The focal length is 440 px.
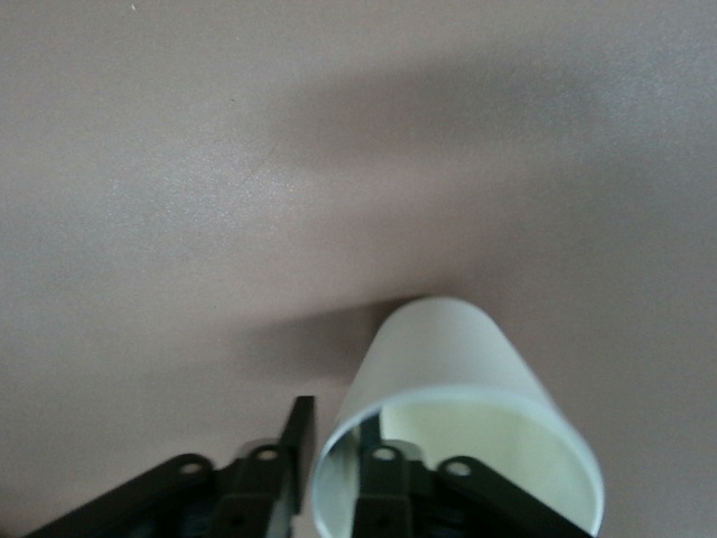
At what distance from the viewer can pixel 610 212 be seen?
18.1 cm

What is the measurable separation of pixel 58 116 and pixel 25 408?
138mm

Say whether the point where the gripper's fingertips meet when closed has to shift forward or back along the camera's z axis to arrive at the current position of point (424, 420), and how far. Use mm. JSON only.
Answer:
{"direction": "forward", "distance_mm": 36}

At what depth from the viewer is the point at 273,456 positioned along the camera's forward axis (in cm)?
11.9

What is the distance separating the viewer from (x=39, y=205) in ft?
0.593

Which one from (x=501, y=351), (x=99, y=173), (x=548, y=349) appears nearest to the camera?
(x=501, y=351)

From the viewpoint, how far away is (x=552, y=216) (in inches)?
7.16

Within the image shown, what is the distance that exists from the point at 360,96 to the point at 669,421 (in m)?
0.208

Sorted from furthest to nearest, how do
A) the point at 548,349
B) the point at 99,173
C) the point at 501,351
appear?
1. the point at 548,349
2. the point at 99,173
3. the point at 501,351

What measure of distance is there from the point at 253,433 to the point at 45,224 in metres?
0.131

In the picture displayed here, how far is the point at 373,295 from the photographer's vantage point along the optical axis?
0.191 meters

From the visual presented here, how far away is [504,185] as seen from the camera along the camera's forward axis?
178 mm

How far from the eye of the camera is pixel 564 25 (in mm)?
163

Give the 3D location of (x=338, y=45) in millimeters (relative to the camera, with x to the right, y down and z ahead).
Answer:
(-9, -87, 165)

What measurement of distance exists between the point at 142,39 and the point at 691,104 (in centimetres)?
21.5

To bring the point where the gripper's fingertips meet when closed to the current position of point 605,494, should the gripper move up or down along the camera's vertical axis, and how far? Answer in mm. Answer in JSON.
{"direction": "down", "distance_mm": 50}

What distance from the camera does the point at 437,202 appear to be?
18.0cm

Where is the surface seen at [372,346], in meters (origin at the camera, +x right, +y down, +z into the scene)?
(0.004, 0.031, 0.182)

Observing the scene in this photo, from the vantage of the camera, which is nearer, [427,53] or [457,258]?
[427,53]

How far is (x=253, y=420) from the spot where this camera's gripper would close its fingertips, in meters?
0.061

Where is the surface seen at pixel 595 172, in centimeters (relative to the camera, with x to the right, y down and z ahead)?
(9.6, -4.2, 17.7)

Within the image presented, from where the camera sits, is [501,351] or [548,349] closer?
[501,351]

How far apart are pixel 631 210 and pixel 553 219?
33mm

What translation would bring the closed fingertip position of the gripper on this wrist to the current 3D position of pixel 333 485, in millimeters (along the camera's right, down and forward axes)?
(1, 3, -31)

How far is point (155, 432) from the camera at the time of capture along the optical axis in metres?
0.209

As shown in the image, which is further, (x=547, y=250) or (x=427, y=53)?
(x=547, y=250)

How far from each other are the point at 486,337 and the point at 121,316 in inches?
6.21
